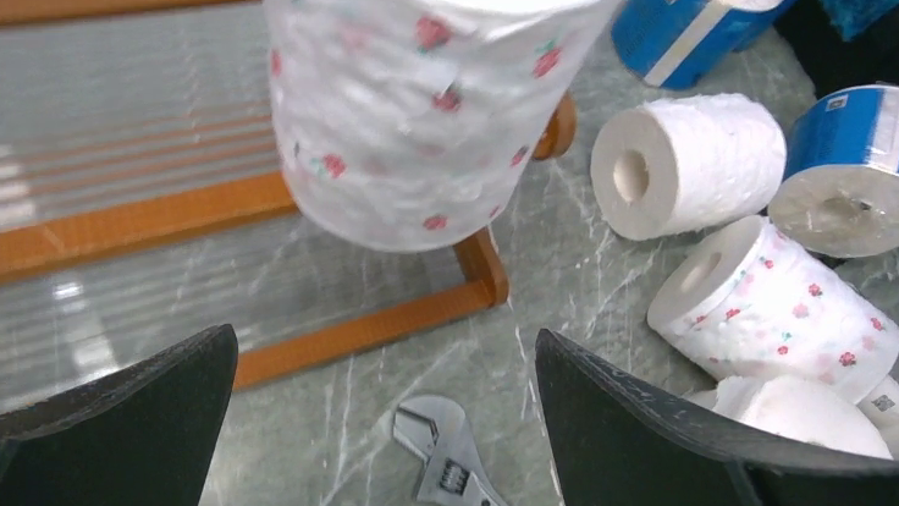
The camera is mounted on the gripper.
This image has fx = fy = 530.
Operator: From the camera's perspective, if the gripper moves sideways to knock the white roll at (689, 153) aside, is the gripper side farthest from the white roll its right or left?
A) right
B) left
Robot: B
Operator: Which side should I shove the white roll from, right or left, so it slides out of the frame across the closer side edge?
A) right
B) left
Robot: B
